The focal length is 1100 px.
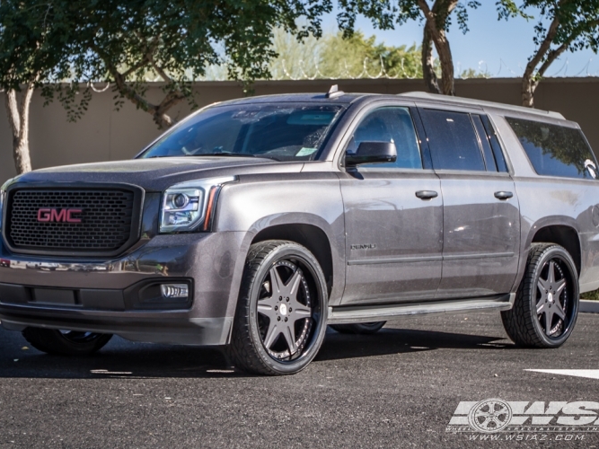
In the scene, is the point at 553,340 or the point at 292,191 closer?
the point at 292,191

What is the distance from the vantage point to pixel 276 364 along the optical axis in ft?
21.5

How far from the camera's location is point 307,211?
675cm

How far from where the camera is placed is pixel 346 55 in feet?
198

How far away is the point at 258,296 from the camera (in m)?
6.51

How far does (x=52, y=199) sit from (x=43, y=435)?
2.08 meters

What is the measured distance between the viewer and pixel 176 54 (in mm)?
14386

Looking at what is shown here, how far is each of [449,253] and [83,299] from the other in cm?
271

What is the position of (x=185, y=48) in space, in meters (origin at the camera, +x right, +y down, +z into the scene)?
(-1.50, -2.32, 14.43)

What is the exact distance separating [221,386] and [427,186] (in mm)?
2296

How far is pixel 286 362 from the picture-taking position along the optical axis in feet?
21.8

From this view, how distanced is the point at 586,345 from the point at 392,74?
42.3 m

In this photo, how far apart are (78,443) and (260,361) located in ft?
6.05

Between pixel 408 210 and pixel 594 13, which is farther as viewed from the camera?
pixel 594 13

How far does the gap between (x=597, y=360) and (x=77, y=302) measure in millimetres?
3737

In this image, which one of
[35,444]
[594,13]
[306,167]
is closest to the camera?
[35,444]

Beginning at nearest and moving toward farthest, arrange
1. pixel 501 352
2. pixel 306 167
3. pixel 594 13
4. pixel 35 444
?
pixel 35 444
pixel 306 167
pixel 501 352
pixel 594 13

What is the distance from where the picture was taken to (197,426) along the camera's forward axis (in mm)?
5116

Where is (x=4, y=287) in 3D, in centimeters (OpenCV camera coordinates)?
(-182, 39, 676)

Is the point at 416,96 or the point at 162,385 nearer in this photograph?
the point at 162,385

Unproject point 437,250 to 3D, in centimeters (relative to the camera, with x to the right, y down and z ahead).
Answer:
(97, 18, 766)

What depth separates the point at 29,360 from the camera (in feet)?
23.6

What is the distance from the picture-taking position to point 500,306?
8317 mm
